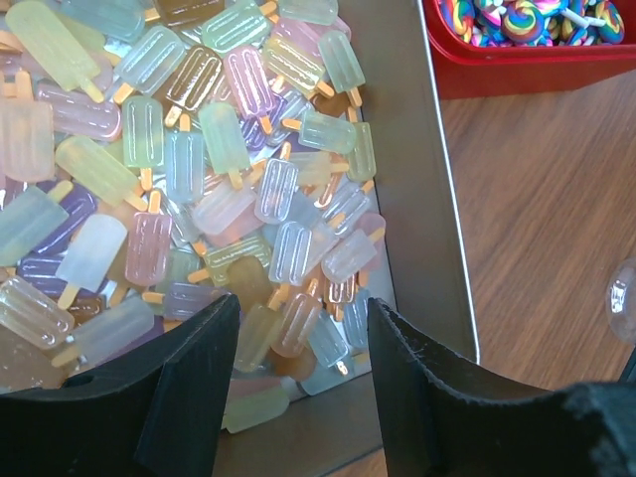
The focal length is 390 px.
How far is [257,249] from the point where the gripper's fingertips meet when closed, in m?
0.032

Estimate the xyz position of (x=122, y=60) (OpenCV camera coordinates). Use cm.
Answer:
(-7.5, -6.7, 14.2)

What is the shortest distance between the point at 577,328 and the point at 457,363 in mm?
225

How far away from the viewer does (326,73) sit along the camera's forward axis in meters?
0.175

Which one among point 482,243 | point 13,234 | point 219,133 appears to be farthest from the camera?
point 482,243

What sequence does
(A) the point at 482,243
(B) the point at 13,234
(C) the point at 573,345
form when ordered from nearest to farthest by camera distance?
1. (B) the point at 13,234
2. (A) the point at 482,243
3. (C) the point at 573,345

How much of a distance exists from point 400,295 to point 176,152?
0.121 m

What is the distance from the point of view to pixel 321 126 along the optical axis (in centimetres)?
17.3

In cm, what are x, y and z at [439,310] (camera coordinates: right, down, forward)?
(4.9, 2.9, 16.6)

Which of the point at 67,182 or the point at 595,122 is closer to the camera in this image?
the point at 67,182

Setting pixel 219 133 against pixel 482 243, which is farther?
pixel 482 243

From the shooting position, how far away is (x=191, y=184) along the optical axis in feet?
0.500

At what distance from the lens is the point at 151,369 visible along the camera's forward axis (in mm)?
79

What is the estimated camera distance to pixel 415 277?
0.581 feet

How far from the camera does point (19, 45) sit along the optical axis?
0.424 feet

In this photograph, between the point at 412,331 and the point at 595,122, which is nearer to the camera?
the point at 412,331

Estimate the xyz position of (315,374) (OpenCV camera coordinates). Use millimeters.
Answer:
(-4, 61, 178)

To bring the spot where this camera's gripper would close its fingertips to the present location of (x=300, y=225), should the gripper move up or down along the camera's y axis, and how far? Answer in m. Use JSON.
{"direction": "up", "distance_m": 0.032}

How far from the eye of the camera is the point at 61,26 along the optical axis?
0.439 feet

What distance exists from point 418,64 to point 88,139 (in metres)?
0.123

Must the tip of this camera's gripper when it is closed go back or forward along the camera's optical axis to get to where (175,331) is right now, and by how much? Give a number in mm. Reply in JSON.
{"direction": "back", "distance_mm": 44}

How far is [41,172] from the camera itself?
0.132 m

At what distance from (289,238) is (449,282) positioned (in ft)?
0.226

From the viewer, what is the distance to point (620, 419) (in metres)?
0.032

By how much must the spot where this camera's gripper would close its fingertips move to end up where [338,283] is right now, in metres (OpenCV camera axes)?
(0.015, -0.005, 0.029)

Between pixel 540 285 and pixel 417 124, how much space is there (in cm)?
15.5
